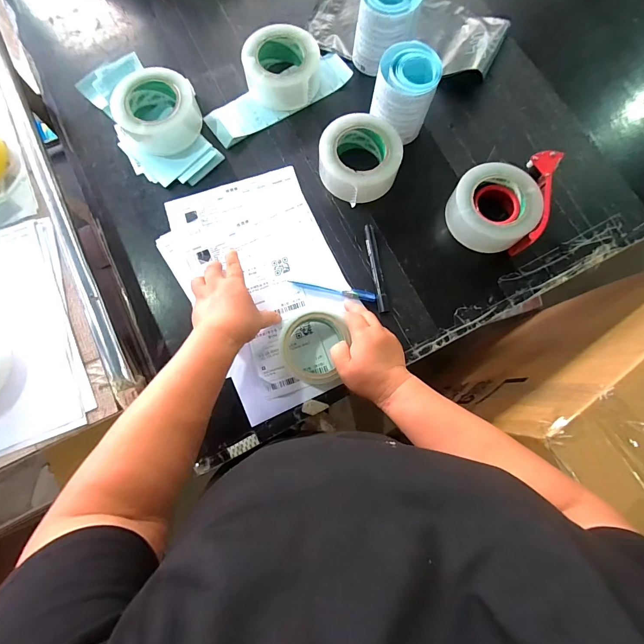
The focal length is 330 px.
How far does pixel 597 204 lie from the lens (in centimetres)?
56.1

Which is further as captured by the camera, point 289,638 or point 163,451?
point 163,451

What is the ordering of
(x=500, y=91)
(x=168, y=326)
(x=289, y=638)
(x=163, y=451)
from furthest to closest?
(x=500, y=91) > (x=168, y=326) > (x=163, y=451) > (x=289, y=638)

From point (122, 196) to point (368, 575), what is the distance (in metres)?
0.600

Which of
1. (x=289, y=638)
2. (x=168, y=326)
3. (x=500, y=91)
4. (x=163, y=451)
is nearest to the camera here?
(x=289, y=638)

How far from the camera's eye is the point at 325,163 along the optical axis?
1.666 ft

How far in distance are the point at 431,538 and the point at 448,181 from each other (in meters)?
0.524

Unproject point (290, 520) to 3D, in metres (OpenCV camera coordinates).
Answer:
(-0.017, 0.109, 0.185)

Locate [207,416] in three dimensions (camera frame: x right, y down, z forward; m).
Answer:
(-0.121, 0.100, 0.354)

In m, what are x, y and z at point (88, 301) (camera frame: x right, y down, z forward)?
(-0.296, -0.026, 0.423)

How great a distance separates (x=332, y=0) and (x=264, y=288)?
0.576 metres

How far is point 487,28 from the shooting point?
0.607 m

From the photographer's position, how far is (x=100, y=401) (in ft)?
1.436

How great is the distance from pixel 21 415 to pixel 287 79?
0.629 metres

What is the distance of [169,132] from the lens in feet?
1.739

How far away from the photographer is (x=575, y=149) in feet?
1.889

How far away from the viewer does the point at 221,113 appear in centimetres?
57.2

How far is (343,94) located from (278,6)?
0.769ft

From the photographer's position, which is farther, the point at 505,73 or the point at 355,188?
the point at 505,73

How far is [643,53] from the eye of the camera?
669 mm

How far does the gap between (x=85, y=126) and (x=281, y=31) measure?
36.4cm

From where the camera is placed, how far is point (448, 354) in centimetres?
163.7
